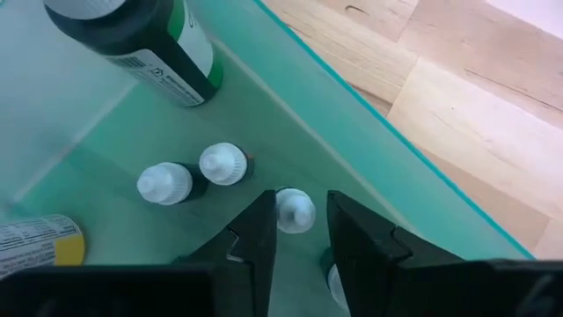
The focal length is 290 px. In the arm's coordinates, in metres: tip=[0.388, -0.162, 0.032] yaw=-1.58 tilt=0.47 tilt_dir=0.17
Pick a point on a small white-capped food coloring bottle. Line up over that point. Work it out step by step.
Small white-capped food coloring bottle: at (295, 210)
Where the gripper would land: (308, 206)
Gap right in the image ≈ -0.005 m
Gap up in the image ≈ -0.001 m
Image right, in the arm's axes = (cos(yaw), sin(yaw)) = (cos(-1.58), sin(-1.58)) = (-0.009, -1.000)
Image up, in the arm's axes = (-sin(yaw), cos(yaw)) = (1.000, -0.009)
Move = gap right × image right + gap up × image up = -0.005 × (-0.009, -1.000) + (-0.001) × (1.000, -0.009) = (-0.001, 0.005) m
Goal = tip + move = (0.388, -0.162) + (-0.001, 0.005) = (0.387, -0.157) m
Distance to move = √((-0.001)² + 0.005²) = 0.005 m
Lined up before moving (within 0.02 m)? 0.005 < 0.02, so yes
